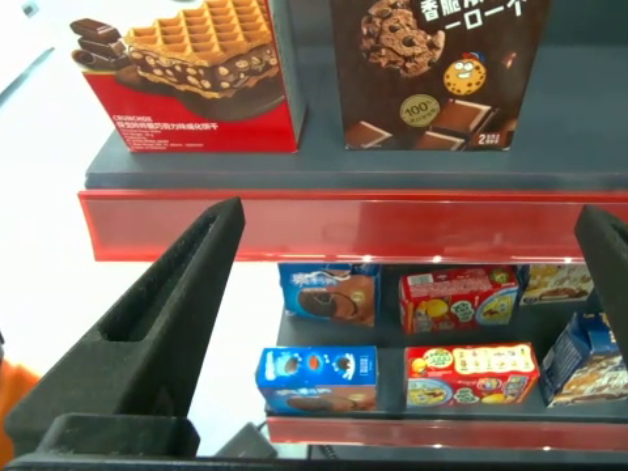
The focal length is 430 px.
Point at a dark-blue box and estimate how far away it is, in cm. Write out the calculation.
Position in the image: (315, 380)
Opposite edges: (257, 380), (376, 380)
Span in pixels = 376 - 257 = 119 px
True span ≈ 13.1 cm
Distance = focal length × true span / span in pixels = 430 × 13.1 / 119 = 47.3 cm
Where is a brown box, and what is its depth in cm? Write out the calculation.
Position in the image: (435, 54)
Opposite edges: (339, 75), (527, 75)
Span in pixels = 527 - 339 = 188 px
True span ≈ 8.9 cm
Distance = focal length × true span / span in pixels = 430 × 8.9 / 188 = 20.4 cm
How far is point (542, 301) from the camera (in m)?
0.596
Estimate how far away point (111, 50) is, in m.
0.193
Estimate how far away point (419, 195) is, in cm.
22.2
